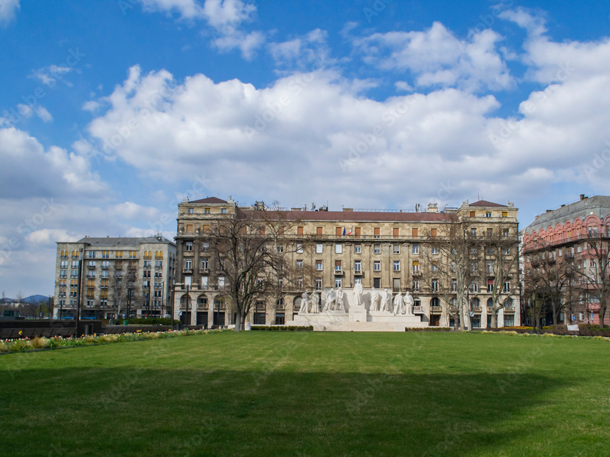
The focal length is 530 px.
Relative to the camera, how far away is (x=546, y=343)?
2940 centimetres

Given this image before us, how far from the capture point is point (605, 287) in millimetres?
51726

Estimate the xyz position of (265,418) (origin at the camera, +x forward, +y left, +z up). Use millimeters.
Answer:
(8812, 649, -3119)

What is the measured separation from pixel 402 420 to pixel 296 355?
1119cm

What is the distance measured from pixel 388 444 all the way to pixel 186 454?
106 inches

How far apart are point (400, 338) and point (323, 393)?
2353cm

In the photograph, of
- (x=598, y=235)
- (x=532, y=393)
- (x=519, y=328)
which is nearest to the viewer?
(x=532, y=393)

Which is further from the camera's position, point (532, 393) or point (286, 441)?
point (532, 393)

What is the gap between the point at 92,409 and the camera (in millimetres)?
9350

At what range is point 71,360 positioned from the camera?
56.1ft

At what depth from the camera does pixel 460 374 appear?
47.0ft

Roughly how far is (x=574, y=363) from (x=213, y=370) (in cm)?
1178

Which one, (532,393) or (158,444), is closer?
(158,444)

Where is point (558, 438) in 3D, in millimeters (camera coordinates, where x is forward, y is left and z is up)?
(7528, -3648, -3031)

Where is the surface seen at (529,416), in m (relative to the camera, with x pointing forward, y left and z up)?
(8.93, -3.83, -3.21)

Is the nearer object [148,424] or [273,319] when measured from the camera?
[148,424]

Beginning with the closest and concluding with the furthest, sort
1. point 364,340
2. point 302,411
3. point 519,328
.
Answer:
point 302,411
point 364,340
point 519,328

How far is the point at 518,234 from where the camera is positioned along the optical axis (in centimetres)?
7491

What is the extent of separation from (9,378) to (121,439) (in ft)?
23.2

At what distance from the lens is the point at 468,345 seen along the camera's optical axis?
26.7 m

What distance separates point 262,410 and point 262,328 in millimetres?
43002

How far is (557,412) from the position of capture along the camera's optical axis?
30.4 ft

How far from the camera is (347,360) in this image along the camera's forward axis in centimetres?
1761
